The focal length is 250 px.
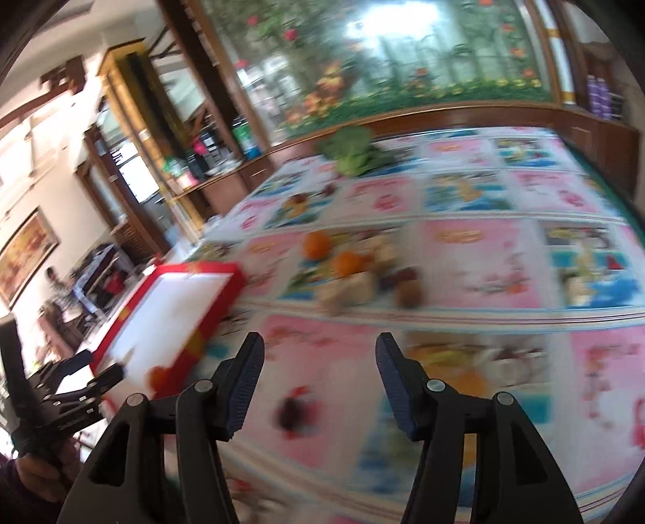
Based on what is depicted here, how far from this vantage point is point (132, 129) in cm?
152.6

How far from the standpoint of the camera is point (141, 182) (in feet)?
12.90

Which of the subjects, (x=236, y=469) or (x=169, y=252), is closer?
(x=236, y=469)

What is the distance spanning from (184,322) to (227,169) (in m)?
1.45

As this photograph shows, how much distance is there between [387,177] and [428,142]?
172 mm

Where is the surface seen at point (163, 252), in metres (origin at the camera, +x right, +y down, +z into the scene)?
(-2.410, -0.311, 3.280)

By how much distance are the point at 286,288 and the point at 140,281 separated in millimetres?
3835

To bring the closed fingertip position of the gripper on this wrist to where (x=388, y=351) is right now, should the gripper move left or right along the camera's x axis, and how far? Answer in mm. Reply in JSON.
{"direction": "right", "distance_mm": 27}

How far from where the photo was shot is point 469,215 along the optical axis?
256 millimetres

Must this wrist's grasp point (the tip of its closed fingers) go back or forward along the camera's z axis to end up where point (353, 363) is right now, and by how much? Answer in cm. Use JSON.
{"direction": "forward", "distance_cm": 5.8}

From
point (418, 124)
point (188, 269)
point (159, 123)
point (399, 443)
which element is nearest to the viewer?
point (399, 443)

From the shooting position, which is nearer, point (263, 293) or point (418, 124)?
point (263, 293)

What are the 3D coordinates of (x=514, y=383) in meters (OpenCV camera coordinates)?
(0.134, 0.075, 0.118)

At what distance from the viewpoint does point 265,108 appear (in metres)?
1.30

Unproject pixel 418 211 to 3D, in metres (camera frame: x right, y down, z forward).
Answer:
(0.130, -0.081, 0.302)

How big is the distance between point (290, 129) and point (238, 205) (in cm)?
104.6

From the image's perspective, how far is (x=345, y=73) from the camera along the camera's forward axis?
1.01 meters

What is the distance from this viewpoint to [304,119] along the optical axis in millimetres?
1266

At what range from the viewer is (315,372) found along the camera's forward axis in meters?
0.19

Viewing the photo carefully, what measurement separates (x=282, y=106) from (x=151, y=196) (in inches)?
169.73

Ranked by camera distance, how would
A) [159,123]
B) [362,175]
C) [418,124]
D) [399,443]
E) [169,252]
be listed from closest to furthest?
[399,443]
[362,175]
[418,124]
[159,123]
[169,252]

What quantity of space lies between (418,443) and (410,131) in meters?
1.31

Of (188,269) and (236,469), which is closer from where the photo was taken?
(236,469)

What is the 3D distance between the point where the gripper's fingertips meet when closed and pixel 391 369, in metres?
0.05

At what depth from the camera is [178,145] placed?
1.80m

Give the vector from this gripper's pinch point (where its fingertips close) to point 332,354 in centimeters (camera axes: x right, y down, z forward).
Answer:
(1.0, 3.2, 7.3)

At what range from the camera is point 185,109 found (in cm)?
348.7
